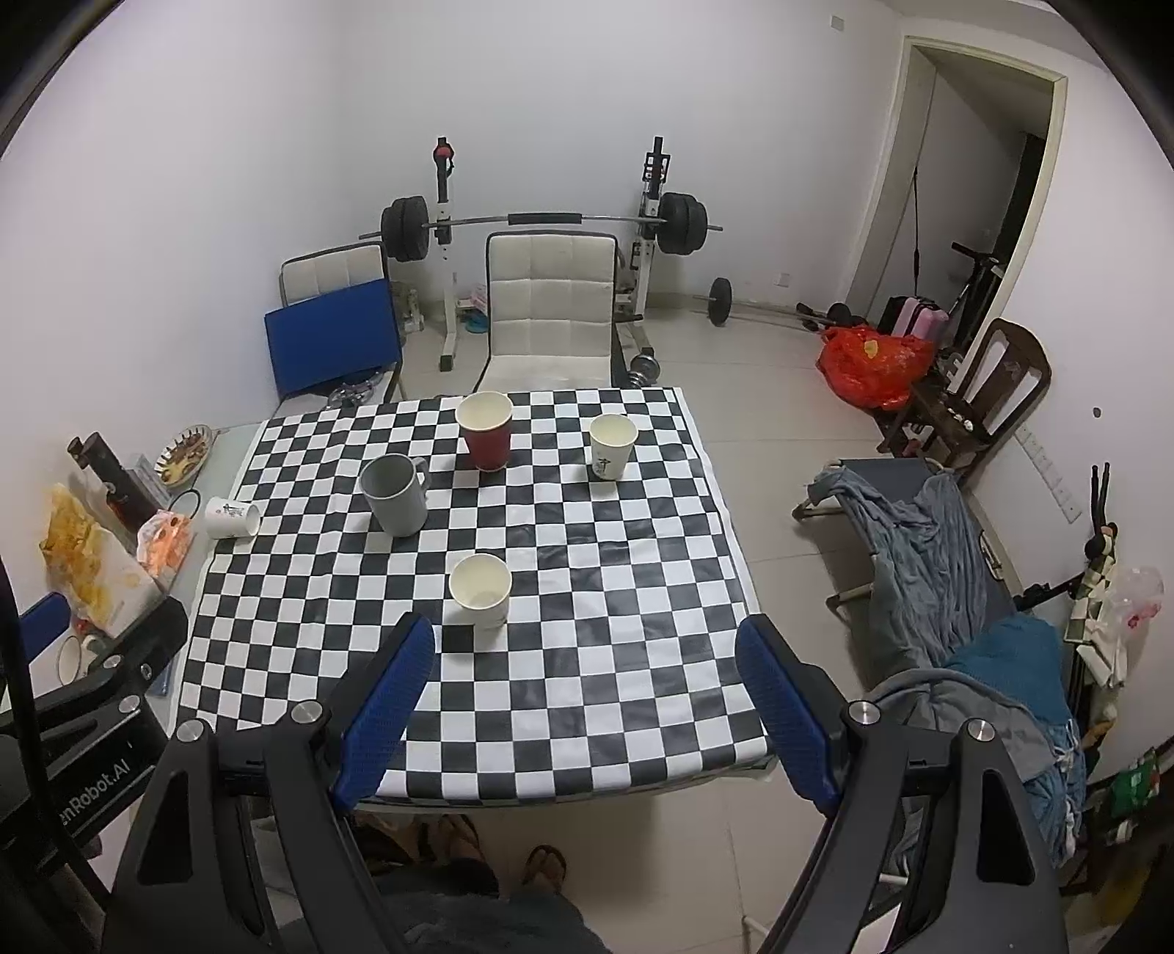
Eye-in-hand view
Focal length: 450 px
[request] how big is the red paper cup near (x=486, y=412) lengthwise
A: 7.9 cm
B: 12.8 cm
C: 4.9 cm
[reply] B
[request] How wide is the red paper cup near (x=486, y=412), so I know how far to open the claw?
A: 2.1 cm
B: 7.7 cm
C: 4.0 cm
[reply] B
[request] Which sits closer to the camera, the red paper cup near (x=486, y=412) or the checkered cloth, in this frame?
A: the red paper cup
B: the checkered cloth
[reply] B
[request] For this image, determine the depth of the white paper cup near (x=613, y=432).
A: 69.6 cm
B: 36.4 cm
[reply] A
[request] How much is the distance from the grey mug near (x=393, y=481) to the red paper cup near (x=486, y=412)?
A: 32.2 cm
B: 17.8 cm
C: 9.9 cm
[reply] B
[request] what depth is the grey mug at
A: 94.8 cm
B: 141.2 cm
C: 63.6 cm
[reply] C
